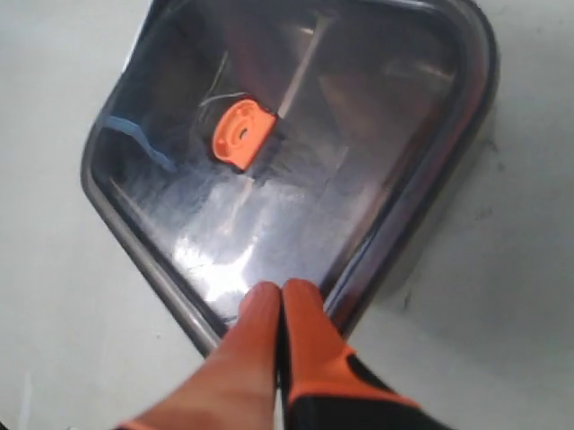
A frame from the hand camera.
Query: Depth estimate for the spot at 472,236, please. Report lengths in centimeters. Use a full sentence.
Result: Looking through the camera, the spot at 472,236 is about 19.9 centimeters away.
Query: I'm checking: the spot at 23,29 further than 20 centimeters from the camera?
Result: Yes
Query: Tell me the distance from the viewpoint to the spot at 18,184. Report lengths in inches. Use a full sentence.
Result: The spot at 18,184 appears at a camera distance of 21.4 inches.
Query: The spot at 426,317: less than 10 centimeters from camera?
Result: No
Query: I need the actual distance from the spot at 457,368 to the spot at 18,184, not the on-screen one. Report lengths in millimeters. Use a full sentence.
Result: The distance separating the spot at 457,368 and the spot at 18,184 is roughly 538 millimeters.
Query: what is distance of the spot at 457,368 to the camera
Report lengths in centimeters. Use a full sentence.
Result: Looking through the camera, the spot at 457,368 is about 19.7 centimeters away.
